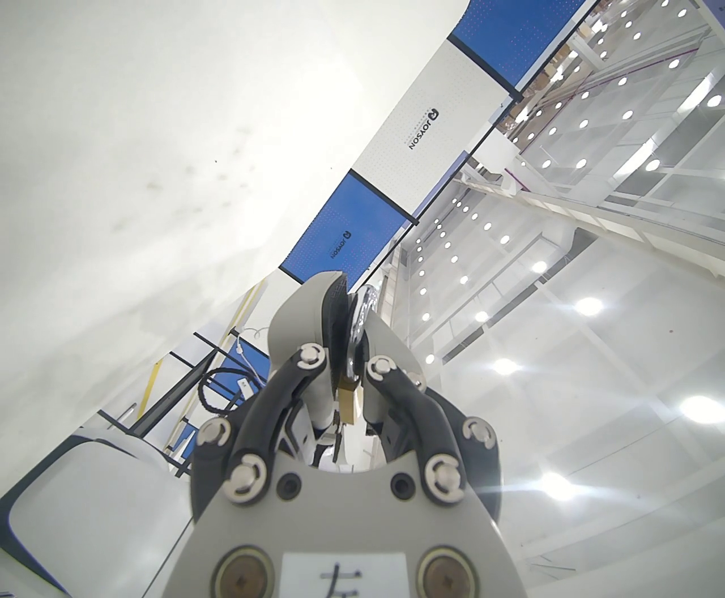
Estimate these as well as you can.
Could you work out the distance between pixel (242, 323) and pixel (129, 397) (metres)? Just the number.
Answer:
2.3
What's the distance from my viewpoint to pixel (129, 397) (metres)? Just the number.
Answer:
2.2
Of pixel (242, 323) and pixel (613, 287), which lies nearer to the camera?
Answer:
pixel (242, 323)
